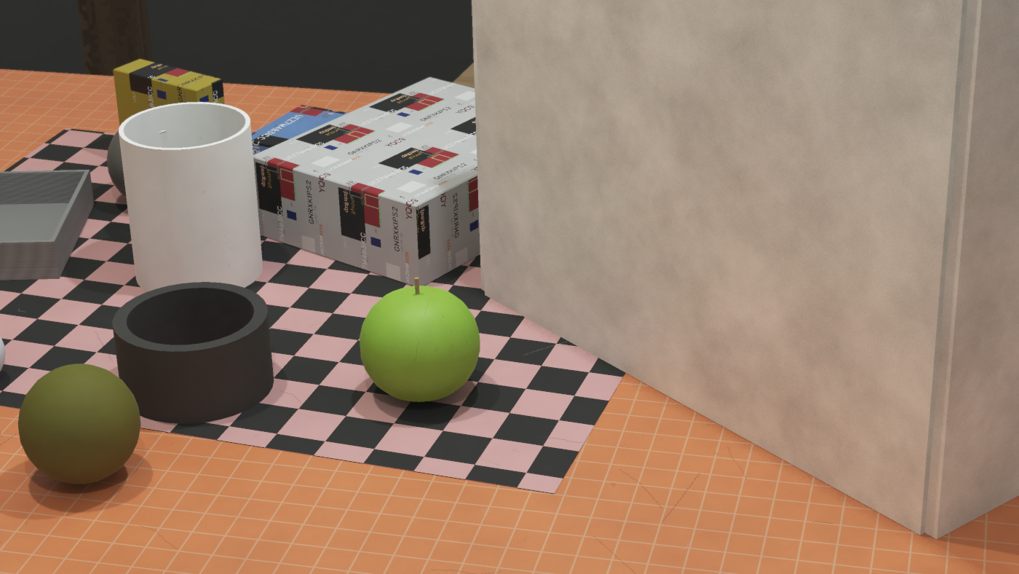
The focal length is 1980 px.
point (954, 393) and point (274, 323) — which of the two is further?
point (274, 323)

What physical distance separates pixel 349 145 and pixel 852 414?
0.479 metres

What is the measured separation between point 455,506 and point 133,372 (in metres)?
0.221

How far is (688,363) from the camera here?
1.157m

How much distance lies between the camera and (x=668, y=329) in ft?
3.814

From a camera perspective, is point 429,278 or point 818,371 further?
point 429,278

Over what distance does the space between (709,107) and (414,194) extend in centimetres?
29.4

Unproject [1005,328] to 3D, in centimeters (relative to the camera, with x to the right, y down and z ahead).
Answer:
(25.4, 2.1, 101.1)

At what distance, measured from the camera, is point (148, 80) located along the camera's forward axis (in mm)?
1475

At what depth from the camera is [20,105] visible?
5.432 feet

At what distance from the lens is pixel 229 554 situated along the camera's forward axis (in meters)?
1.041

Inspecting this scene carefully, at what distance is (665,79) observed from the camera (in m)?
1.099

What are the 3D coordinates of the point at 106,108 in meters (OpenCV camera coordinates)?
(-0.335, -0.149, 1.644)

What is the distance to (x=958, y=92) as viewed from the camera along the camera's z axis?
3.065 feet

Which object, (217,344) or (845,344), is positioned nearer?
(845,344)

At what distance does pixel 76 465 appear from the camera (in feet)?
3.532

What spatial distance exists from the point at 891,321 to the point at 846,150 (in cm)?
9.1
